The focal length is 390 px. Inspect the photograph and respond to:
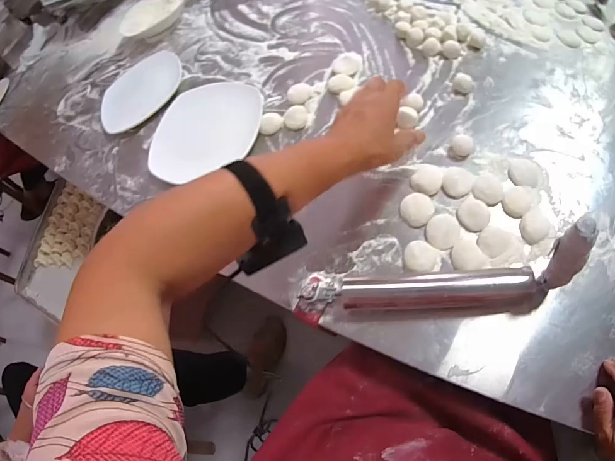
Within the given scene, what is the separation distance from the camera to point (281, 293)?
43.9 cm

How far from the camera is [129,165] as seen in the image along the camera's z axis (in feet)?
1.902

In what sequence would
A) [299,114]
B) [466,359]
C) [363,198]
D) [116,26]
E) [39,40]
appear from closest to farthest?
[466,359] → [363,198] → [299,114] → [116,26] → [39,40]

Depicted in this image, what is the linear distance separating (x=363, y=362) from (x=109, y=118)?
0.583m

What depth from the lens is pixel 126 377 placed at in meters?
0.177

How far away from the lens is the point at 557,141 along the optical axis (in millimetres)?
417

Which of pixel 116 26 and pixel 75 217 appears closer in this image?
pixel 116 26

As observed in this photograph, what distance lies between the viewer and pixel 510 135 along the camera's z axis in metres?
0.437

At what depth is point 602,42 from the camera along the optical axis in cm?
45.5

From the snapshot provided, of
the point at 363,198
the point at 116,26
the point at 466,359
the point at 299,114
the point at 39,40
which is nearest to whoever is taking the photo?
the point at 466,359

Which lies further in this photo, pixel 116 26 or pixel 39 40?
pixel 39 40

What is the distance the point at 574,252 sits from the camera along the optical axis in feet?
0.917

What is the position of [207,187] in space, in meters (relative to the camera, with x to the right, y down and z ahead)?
(-0.076, -0.033, 0.284)

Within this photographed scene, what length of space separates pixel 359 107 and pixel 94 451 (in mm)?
359

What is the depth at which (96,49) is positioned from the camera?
2.552 ft

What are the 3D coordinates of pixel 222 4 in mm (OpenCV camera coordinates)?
(-185, -470, 695)

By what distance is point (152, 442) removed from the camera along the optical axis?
162 mm

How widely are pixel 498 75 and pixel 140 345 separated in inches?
21.48

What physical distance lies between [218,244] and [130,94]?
0.495 metres

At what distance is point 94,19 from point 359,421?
116.8 cm

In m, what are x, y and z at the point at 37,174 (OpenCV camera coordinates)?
(-1.103, -0.223, 1.276)

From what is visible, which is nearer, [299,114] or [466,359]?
[466,359]

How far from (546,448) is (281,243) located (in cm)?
41.2
